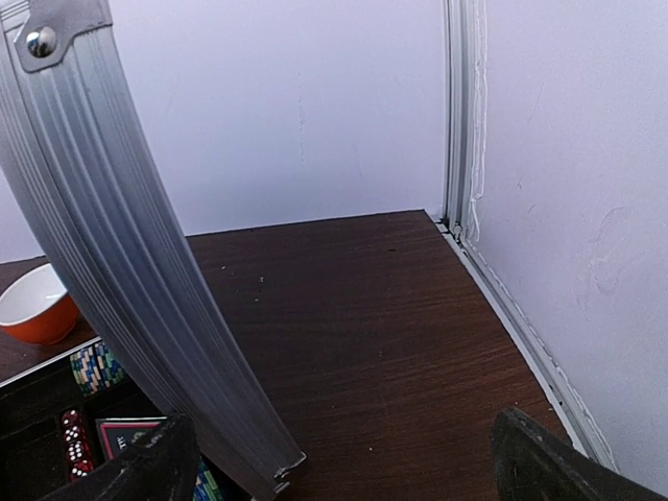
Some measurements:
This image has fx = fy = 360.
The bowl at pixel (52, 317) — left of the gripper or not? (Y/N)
Y
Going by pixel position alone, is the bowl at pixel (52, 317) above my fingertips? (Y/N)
Y.
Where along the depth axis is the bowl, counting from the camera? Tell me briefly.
Maybe 260 millimetres.
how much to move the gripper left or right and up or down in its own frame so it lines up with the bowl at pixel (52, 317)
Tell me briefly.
Move the gripper 277 millimetres left and 78 millimetres down.
